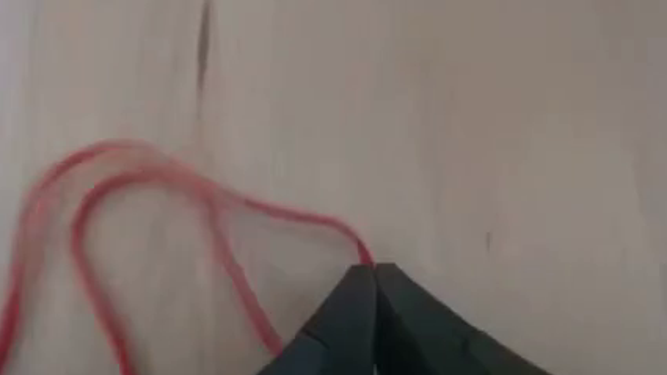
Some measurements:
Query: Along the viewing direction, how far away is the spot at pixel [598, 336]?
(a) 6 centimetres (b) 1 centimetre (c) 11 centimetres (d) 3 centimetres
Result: c
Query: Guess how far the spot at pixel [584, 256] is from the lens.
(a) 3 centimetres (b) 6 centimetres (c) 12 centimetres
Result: c
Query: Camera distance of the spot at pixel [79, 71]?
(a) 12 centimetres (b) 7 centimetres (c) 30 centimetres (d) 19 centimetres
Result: a
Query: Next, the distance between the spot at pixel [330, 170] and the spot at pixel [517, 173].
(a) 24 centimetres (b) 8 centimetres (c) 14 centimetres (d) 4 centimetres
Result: d
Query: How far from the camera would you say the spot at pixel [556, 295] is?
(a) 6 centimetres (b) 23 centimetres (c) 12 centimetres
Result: c
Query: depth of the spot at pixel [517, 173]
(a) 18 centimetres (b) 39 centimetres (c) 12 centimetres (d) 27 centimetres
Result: c
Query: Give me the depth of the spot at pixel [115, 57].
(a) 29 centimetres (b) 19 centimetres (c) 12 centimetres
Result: c
